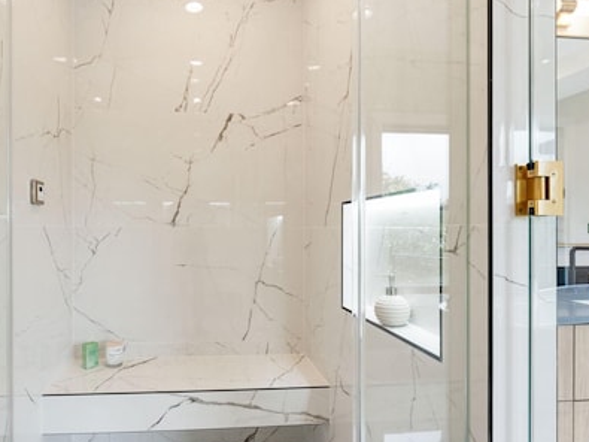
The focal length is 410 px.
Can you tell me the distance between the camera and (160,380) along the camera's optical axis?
1703 mm

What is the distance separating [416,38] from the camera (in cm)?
105

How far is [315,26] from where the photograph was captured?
195 cm

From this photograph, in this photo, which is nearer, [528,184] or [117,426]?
[528,184]

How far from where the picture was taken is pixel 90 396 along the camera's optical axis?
152 centimetres

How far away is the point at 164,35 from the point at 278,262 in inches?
50.9

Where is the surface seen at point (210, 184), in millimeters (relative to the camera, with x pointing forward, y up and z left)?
(2066, 186, 439)

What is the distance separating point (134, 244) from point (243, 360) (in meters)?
0.80

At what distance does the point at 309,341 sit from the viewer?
2041 millimetres

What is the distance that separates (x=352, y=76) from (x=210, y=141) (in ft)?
2.86

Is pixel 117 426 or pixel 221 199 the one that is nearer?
pixel 117 426

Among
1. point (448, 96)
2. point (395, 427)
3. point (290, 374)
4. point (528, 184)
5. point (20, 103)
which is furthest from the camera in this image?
point (290, 374)

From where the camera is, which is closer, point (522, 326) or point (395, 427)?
point (522, 326)

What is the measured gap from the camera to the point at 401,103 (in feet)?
3.73

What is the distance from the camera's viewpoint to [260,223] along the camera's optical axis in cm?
212

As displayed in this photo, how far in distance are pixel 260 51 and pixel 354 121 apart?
949 millimetres

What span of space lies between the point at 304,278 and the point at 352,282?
1.97 feet

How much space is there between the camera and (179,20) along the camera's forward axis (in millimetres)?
2055

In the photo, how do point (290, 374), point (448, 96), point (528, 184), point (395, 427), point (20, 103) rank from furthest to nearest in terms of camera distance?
point (290, 374) → point (20, 103) → point (395, 427) → point (448, 96) → point (528, 184)

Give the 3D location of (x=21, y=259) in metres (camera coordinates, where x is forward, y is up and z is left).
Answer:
(1.32, -0.13, 0.97)

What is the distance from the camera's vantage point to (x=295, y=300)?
7.05 feet

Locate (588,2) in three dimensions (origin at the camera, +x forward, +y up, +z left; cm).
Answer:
(77, 35, -47)

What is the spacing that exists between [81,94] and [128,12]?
0.48m
